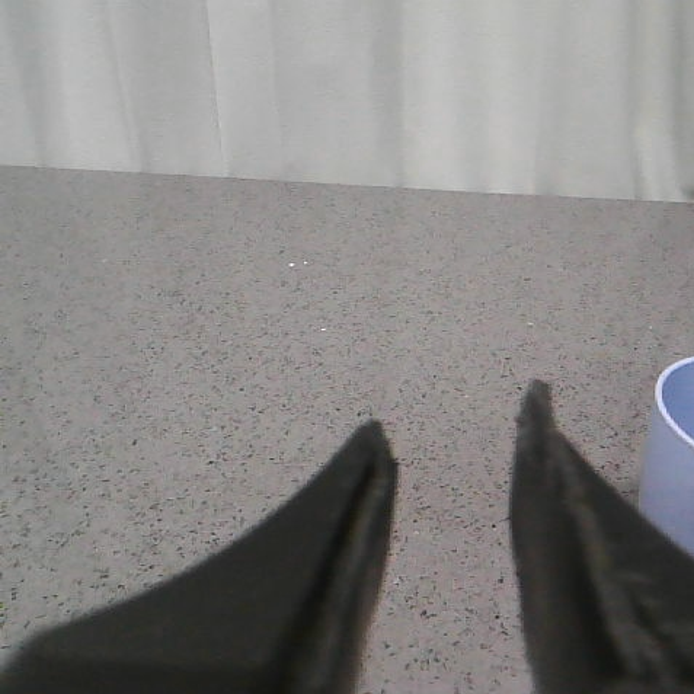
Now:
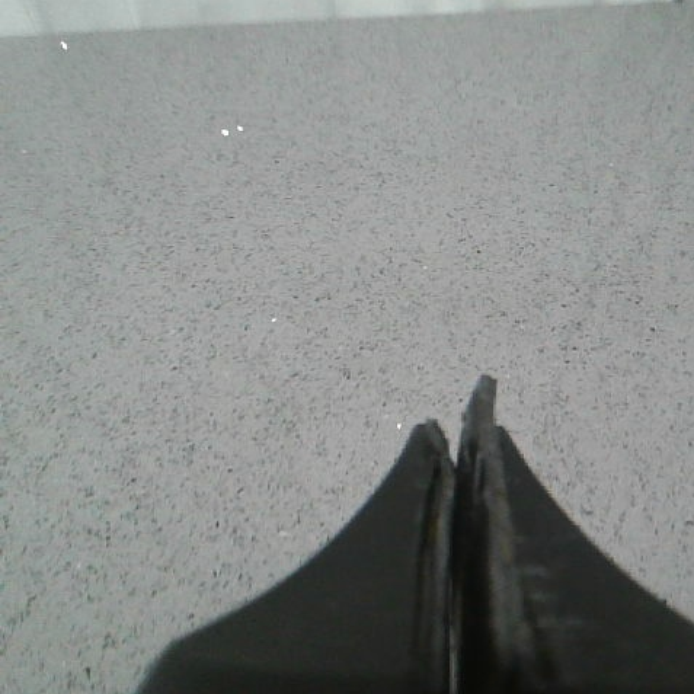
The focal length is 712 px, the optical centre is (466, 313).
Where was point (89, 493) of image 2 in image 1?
[104, 574]
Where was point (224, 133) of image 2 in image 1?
[291, 265]
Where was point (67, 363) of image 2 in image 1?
[107, 446]
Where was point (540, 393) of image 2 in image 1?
hidden
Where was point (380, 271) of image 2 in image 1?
[422, 395]
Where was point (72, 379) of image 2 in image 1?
[108, 461]
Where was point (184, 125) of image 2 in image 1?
[254, 255]
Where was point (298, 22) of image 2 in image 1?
[369, 186]
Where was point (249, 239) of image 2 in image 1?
[300, 354]
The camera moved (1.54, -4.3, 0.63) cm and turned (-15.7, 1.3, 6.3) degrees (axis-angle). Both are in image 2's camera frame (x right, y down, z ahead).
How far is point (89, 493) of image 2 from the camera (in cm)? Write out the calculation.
Match in image 1: (104, 574)
Lens distortion: small
With the camera's turn undone = (104, 574) rotated by (15.7, -1.3, -6.3) degrees = (127, 406)
Disparity in y = 406 - 493 = -87 px
Pixels from centre = 406 - 313 = 93 px
Depth = (focal length * move down - pixels from centre * move ahead) / disparity = (712 * (-4.3) - 93 * 0.63) / (-87) = (-3061.6 - 58.59) / (-87) = -3120.19 / (-87) = 35.9 cm
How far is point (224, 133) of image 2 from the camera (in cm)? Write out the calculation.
Match in image 1: (291, 265)
Lens distortion: small
With the camera's turn undone = (291, 265) rotated by (15.7, -1.3, -6.3) degrees = (248, 82)
Disparity in y = 82 - 133 = -51 px
Pixels from centre = 82 - 313 = -231 px
Depth = (focal length * move down - pixels from centre * move ahead) / disparity = (712 * (-4.3) - (-231) * 0.63) / (-51) = (-3061.6 - (-145.53)) / (-51) = -2916.07 / (-51) = 57.2 cm
